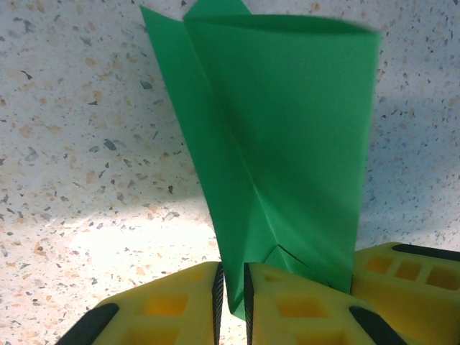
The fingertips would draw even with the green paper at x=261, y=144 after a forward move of 37 mm.
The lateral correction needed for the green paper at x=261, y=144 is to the right.
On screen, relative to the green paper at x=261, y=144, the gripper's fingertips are lower.
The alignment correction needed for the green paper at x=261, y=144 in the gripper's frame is 10 mm to the right and 32 mm up.
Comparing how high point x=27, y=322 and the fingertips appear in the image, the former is lower.
